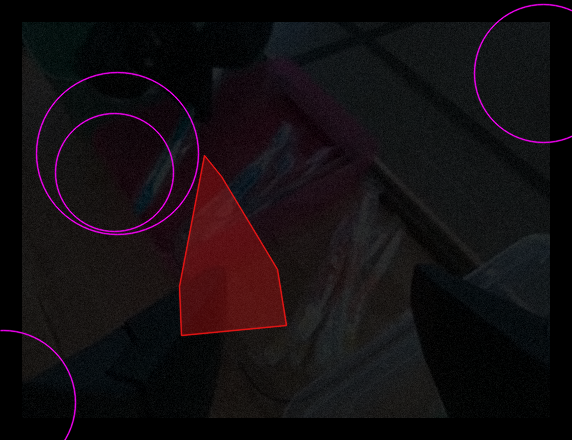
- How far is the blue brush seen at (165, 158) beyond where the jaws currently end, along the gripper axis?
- 12.5 inches.
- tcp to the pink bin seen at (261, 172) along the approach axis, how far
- 15.8 inches.
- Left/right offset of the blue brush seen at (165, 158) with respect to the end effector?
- Left 4.8 inches.
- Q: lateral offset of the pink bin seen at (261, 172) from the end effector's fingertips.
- Left 1.6 inches.
